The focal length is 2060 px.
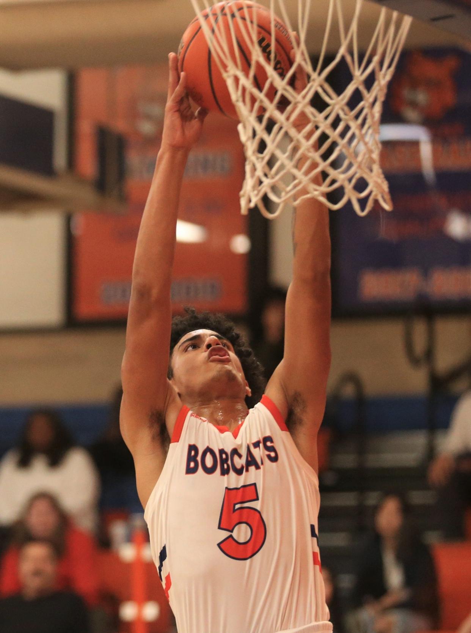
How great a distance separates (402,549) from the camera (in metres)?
12.7

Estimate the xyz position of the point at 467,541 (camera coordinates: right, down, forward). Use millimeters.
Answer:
(1607, 1560, 14266)

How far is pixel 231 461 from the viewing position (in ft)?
18.4

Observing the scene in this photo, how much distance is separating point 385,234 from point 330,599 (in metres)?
7.05

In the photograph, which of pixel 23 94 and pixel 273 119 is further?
pixel 23 94

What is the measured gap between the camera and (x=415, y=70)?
698 inches

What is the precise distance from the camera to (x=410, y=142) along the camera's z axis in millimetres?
18328

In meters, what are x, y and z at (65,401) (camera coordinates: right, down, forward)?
(-1.68, 0.84, 20.30)

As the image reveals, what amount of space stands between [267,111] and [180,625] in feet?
5.06

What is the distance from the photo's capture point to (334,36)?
9.80m

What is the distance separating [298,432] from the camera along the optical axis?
587 centimetres

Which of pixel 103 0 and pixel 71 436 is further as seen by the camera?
pixel 71 436

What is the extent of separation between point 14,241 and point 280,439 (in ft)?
49.5

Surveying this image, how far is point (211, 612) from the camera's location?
17.7 feet

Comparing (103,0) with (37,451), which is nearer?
(103,0)

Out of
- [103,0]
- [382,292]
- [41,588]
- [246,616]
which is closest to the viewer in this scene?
[246,616]

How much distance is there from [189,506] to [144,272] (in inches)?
27.1

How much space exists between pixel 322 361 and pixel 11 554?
776cm

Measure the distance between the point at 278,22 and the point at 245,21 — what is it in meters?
0.20

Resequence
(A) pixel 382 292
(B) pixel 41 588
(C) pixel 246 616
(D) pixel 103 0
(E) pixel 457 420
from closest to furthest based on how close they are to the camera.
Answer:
(C) pixel 246 616
(D) pixel 103 0
(B) pixel 41 588
(E) pixel 457 420
(A) pixel 382 292

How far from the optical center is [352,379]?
55.0 ft

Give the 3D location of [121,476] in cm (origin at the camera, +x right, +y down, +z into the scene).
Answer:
(-97, 136, 1744)

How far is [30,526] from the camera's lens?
1341 cm
